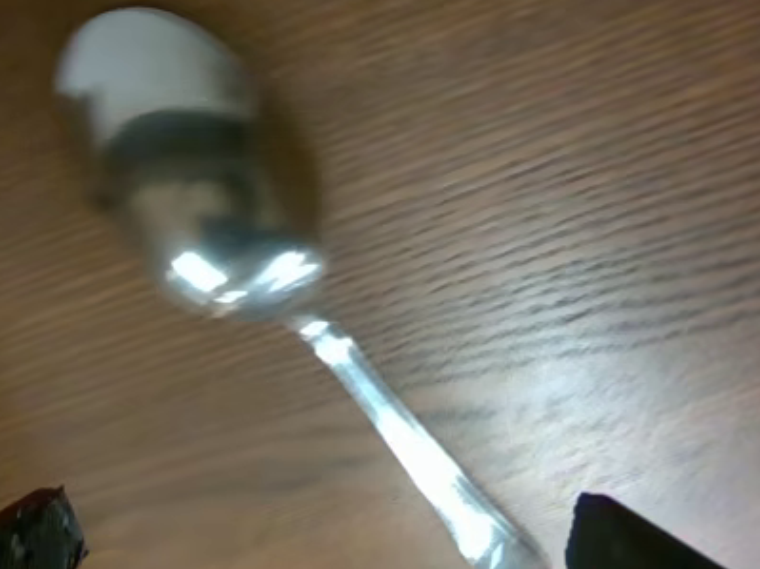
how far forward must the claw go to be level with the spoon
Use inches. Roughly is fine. 2 inches
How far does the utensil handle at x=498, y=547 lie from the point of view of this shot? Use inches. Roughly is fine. 7 inches
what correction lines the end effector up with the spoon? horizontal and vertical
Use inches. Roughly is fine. left: 1 inch and up: 2 inches
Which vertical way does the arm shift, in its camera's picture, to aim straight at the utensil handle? down
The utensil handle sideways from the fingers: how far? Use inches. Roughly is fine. right: 2 inches
